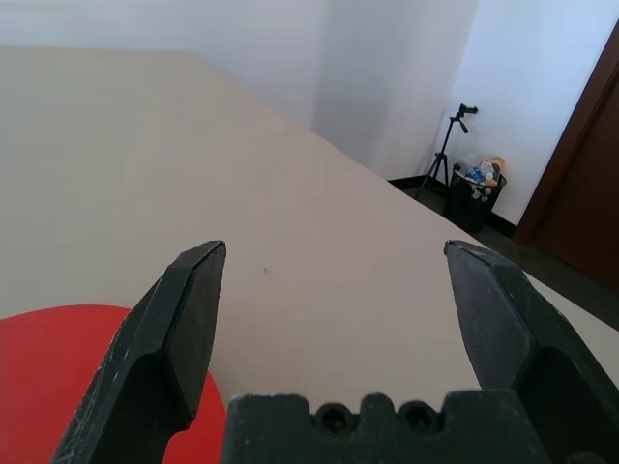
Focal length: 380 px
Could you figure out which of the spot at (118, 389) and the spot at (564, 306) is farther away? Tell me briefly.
I'd go with the spot at (564, 306).
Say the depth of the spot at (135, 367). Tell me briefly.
77 mm from the camera.
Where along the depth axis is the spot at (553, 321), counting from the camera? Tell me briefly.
Somewhere near 78 mm.
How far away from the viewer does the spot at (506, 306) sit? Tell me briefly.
I'd estimate 85 mm.
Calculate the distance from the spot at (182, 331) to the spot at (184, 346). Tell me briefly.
roughly 4 mm
